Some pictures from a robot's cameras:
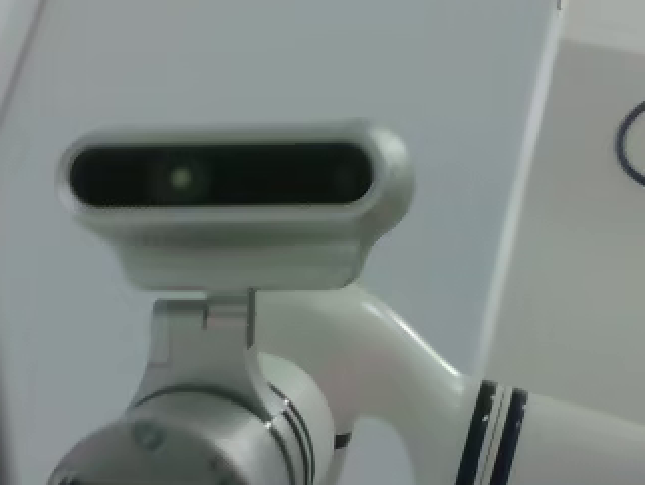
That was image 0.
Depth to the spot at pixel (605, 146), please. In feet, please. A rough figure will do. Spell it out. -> Seven feet
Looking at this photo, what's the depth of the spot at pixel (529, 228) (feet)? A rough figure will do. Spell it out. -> Seven feet
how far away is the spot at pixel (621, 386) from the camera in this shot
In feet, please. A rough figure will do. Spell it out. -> Six feet
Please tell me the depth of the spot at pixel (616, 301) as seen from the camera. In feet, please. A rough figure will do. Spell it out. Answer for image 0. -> Six feet
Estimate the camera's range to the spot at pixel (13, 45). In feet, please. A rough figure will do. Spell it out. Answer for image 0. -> Three feet
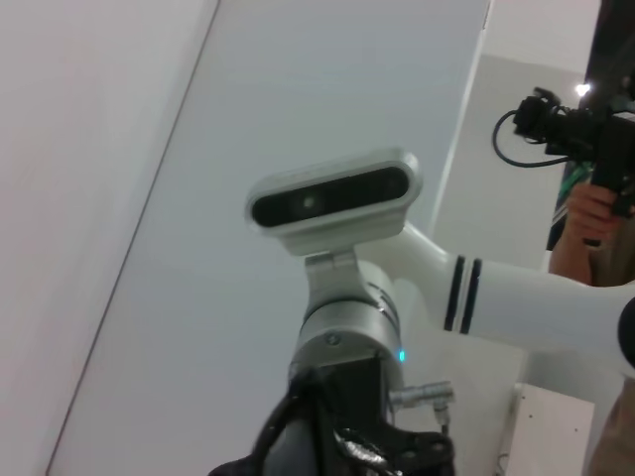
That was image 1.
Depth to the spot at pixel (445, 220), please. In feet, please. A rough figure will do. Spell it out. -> Six feet
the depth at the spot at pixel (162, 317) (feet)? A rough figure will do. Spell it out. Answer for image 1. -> Three feet
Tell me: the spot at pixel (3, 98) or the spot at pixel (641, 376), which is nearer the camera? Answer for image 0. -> The spot at pixel (3, 98)
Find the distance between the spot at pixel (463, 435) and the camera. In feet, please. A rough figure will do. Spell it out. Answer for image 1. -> Six feet
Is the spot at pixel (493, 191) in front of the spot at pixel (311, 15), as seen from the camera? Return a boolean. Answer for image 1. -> False
